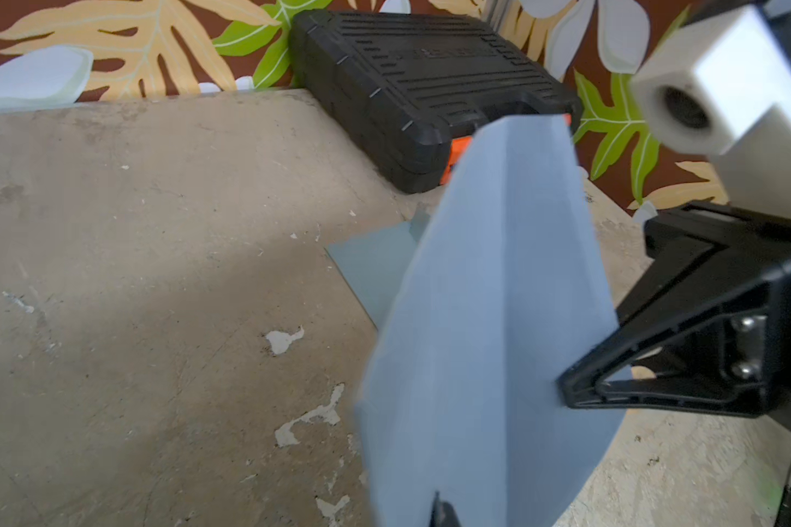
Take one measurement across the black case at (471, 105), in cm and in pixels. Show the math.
Real size ≈ 39.2 cm
Edges: (318, 99), (581, 110)
Size in the image = sqrt((581 - 318)^2 + (110 - 99)^2) = 263 px
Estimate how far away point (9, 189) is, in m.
0.299
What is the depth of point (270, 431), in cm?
25.7
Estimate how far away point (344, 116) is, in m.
0.455
